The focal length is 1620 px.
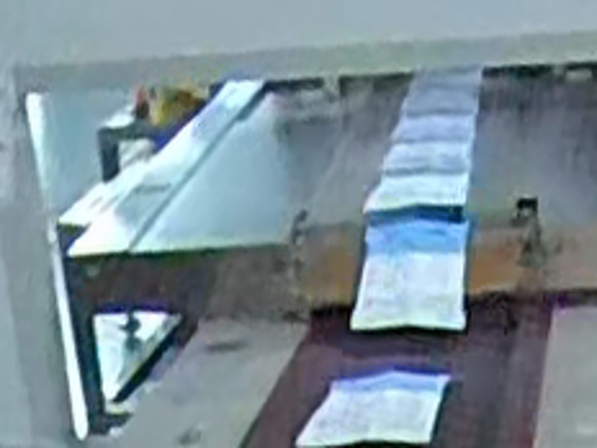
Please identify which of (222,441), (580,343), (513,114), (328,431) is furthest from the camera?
(513,114)

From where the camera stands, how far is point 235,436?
1.199m

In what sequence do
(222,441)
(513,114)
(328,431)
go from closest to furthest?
(328,431), (222,441), (513,114)

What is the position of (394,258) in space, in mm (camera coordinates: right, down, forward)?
(80, 29, 1342)

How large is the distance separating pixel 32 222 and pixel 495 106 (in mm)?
437

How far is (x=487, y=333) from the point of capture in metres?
1.276

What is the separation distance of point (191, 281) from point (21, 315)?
184 mm

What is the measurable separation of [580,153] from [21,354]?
0.596m

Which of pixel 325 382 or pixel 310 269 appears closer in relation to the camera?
pixel 325 382

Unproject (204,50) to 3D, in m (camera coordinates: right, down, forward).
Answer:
(-0.076, -0.140, 1.319)

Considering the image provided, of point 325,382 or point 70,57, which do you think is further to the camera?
point 70,57

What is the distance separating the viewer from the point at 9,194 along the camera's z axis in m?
1.408

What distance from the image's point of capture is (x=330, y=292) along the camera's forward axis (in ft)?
4.479

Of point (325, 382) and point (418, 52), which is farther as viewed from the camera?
point (418, 52)

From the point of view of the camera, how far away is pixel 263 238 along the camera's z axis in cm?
131.1

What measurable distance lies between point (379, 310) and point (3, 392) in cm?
38.2

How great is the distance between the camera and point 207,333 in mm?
1339

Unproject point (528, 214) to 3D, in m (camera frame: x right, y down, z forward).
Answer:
(0.192, -0.008, 1.346)

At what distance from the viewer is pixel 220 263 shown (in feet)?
4.436

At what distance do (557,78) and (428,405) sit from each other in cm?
43.9

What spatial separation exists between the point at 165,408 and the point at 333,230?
0.209 m

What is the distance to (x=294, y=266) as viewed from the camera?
1.341 m

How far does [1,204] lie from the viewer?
1408 mm
